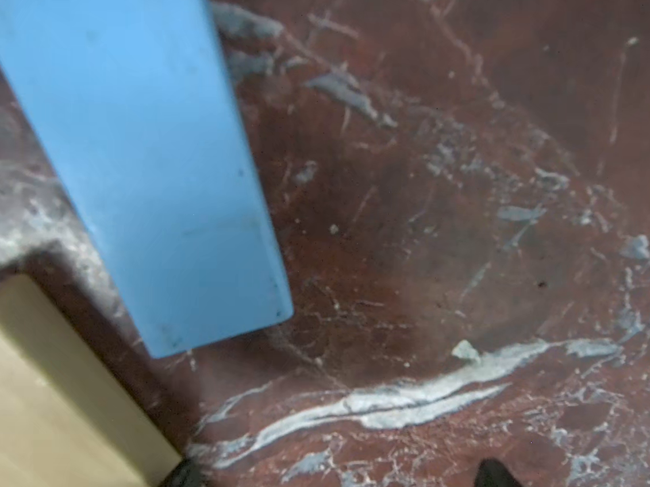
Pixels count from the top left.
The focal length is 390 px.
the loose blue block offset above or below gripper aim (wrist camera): 7.8 centimeters up
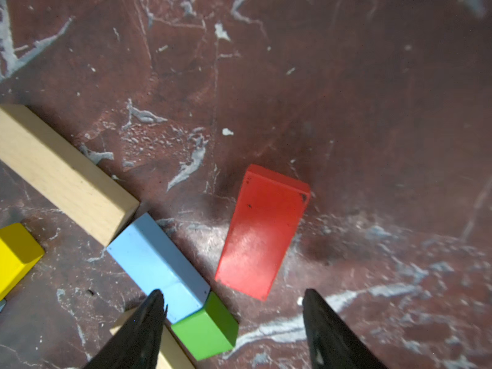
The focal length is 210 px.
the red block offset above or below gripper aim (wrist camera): 2.3 centimeters up
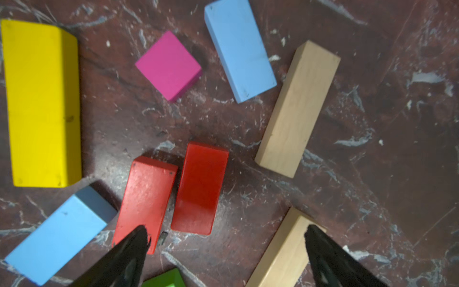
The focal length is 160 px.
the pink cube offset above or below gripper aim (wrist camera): 8.2 centimeters up
